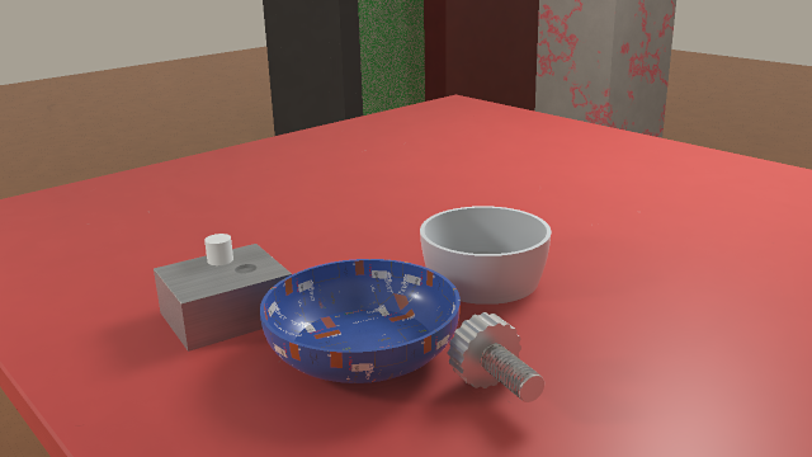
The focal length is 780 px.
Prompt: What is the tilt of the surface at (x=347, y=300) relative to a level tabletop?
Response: Around 43°

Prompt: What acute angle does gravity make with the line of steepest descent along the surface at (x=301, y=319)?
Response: Around 49°

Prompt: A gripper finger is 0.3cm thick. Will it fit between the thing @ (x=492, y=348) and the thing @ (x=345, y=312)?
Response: Yes

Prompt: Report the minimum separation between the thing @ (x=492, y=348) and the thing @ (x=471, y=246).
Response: Around 8.4cm

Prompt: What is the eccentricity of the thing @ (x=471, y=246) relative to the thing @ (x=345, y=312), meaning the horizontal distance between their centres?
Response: Around 15.3cm

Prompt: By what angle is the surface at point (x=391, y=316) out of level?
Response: Around 2°

